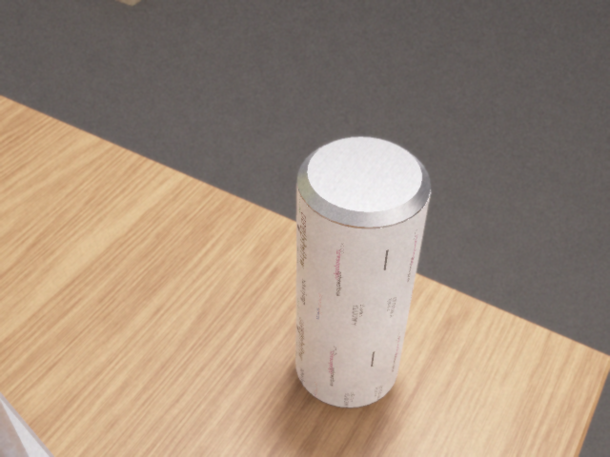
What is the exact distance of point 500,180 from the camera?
156.1 centimetres

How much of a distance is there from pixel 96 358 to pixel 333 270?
0.524 ft

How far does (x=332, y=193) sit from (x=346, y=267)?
0.101 feet

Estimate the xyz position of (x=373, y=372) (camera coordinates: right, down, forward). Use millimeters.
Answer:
(32, 67, 345)

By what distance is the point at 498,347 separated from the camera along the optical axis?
0.40 meters

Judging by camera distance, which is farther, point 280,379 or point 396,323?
point 280,379

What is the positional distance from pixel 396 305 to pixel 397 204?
57mm

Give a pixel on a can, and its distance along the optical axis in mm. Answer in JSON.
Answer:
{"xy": [355, 266], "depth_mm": 290}

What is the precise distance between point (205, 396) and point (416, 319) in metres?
0.12

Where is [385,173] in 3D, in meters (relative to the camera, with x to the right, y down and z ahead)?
(0.032, -0.022, 0.290)

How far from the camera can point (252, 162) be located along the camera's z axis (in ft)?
5.22

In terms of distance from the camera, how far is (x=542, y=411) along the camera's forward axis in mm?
368

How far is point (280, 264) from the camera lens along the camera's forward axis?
1.432 ft

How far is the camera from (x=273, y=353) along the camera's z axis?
39.1 centimetres

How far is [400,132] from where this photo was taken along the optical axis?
5.489 feet

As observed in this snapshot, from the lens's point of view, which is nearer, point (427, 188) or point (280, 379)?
point (427, 188)

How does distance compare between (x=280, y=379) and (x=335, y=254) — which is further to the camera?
(x=280, y=379)

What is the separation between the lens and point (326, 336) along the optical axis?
0.33 metres
